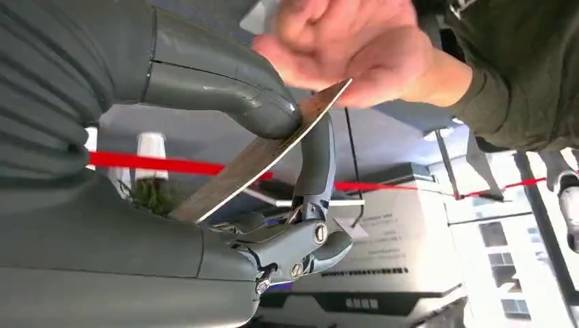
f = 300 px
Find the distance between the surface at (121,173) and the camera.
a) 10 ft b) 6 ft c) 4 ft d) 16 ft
a)
